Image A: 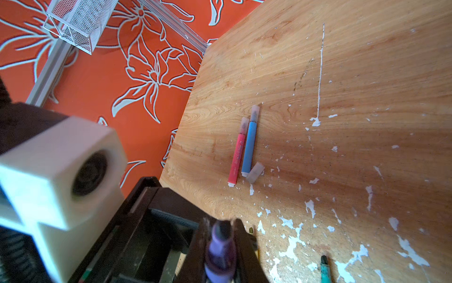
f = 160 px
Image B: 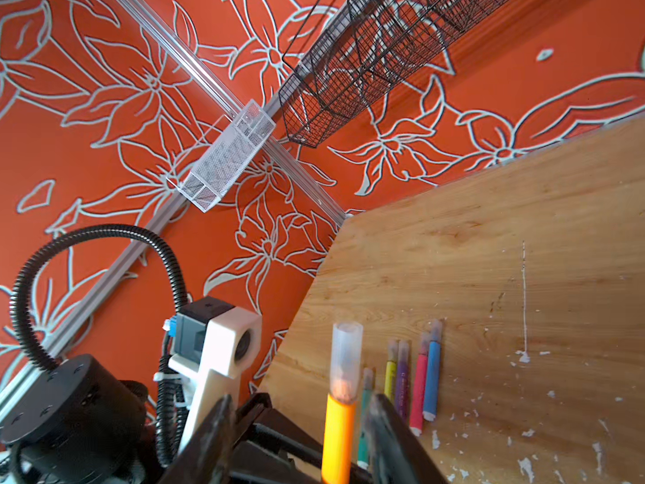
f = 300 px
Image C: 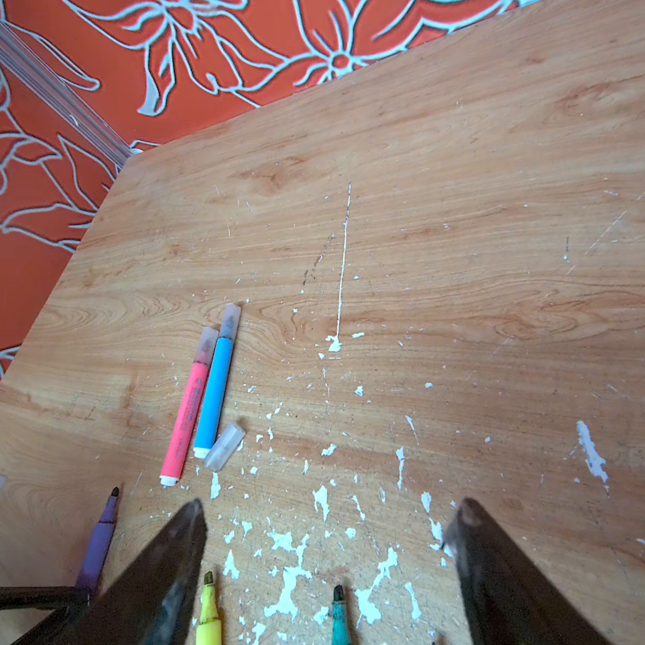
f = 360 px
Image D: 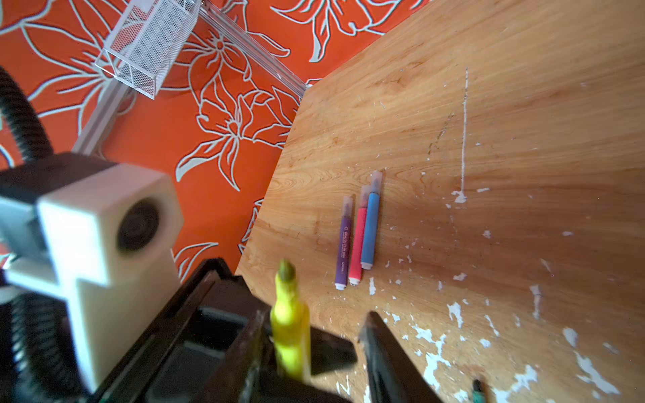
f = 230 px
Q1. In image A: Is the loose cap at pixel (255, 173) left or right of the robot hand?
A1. Right.

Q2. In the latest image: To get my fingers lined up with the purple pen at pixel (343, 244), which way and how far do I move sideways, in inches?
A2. Right 1.8 inches.

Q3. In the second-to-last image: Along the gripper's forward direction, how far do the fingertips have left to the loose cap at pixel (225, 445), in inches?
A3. 6.0 inches.

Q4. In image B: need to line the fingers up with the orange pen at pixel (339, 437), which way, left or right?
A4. Right.

